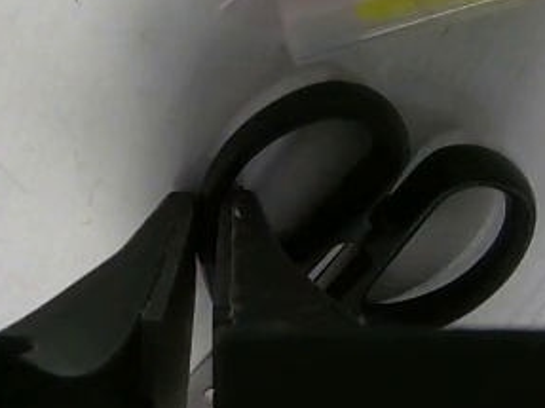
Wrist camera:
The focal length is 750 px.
1. Which lies at a shorter distance from the camera: point [88, 276] or point [42, 118]?
In the comparison between point [88, 276] and point [42, 118], the closer to the camera is point [88, 276].
2. Camera distance of point [338, 147]?
The camera is separated from point [338, 147] by 14.0 centimeters.
3. How much is the distance from point [88, 276] to point [488, 114]?
Going straight from point [88, 276] to point [488, 114] covers 8.1 centimeters.
4. Say the depth of point [209, 128].
In camera coordinates, point [209, 128] has a depth of 13.8 centimeters.
5. what is distance of point [488, 114] to the camera
Point [488, 114] has a depth from the camera of 14.0 centimeters.
